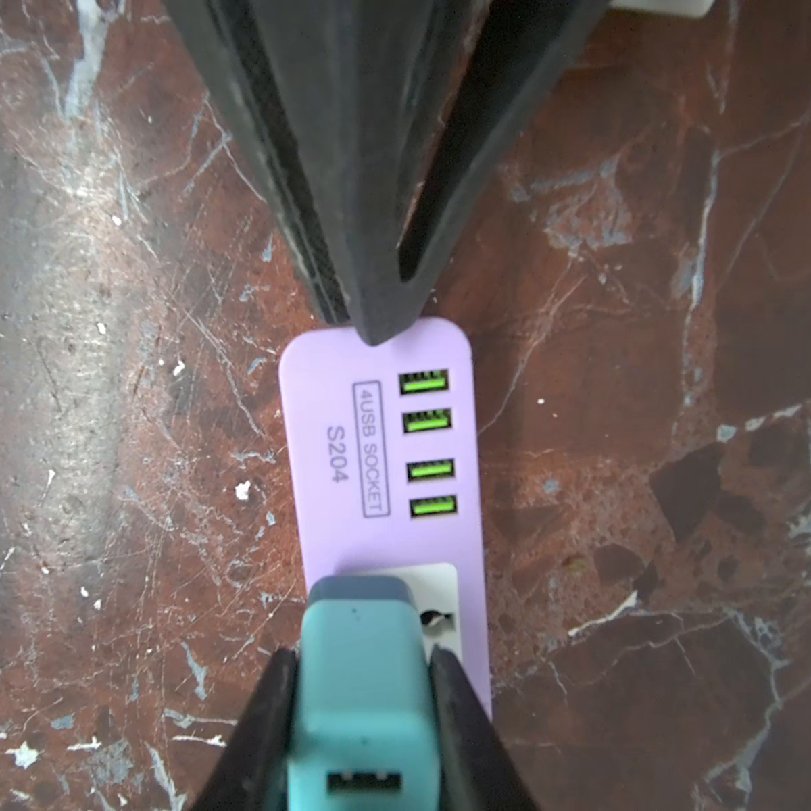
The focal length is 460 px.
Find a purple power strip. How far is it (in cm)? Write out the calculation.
Pixel: (353, 449)
Edges: (298, 526), (480, 513)
Size in the image = √((480 - 298)² + (526 - 513)²) = 182 px
Real size ≈ 4.7 cm
Distance = focal length × real size / size in the image = 460 × 4.7 / 182 = 11.9 cm
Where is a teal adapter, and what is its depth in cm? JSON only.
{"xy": [362, 747], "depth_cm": 7.3}
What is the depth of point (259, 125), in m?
0.07
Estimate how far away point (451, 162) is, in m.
0.09
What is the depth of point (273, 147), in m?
0.07
